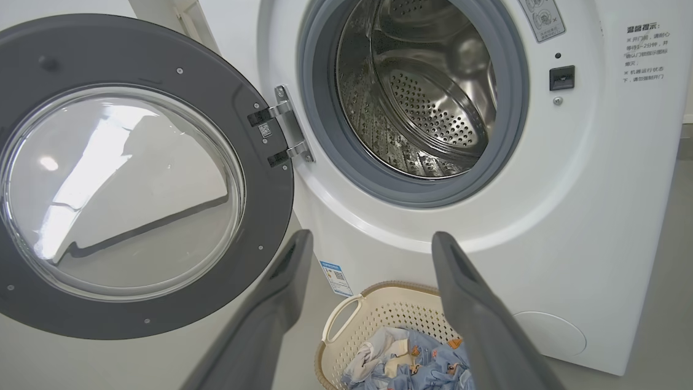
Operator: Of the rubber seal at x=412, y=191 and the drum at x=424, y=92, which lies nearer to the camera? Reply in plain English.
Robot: That would be the rubber seal.
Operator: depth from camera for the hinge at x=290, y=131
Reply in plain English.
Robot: 51.3 centimeters or so.
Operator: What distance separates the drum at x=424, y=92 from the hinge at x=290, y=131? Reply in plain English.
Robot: Somewhere around 35.0 centimeters.
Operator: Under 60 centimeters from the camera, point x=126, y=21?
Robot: yes
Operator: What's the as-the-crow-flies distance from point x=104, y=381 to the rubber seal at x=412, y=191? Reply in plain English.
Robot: Estimated: 89.3 centimeters.
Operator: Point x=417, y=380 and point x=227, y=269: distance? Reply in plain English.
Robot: Straight line: 35.1 centimeters.
